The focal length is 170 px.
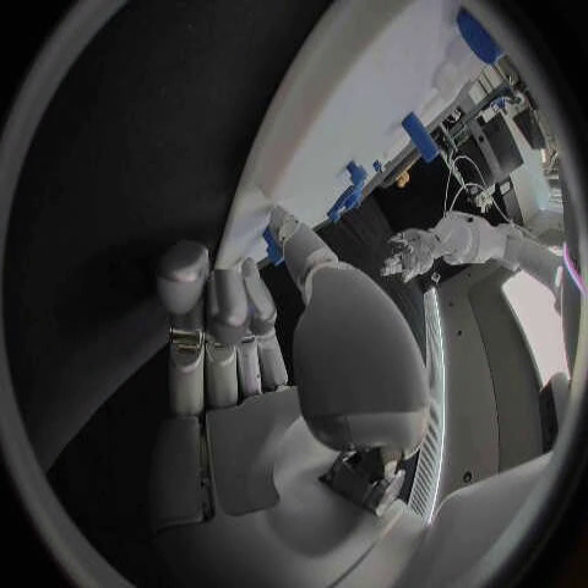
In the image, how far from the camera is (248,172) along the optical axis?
68 millimetres

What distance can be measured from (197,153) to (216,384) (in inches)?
3.55

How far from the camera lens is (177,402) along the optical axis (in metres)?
0.07

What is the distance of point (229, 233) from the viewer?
98 mm

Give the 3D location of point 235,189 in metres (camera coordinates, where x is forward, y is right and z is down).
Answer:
(0.078, -0.028, -0.044)

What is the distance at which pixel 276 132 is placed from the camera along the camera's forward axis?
0.172 ft

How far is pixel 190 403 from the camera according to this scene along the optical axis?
0.07m

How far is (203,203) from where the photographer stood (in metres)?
0.07

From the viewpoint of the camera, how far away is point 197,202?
6.6 centimetres

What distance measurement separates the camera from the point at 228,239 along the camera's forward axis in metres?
0.10

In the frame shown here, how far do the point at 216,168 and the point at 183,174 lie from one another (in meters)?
0.01

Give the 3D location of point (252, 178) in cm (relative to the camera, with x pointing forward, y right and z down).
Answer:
(7.0, -1.7, -4.4)

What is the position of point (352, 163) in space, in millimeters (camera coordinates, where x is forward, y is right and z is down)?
(101, 45, -75)

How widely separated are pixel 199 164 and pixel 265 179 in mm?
29

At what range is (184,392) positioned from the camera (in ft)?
0.23
